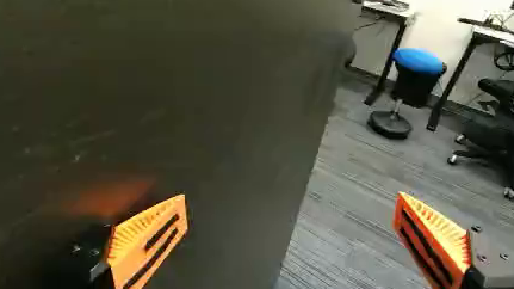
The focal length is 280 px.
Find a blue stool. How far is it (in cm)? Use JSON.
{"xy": [420, 69], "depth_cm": 173.2}
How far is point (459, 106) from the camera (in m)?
2.615
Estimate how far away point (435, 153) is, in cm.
198.6
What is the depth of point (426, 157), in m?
1.924
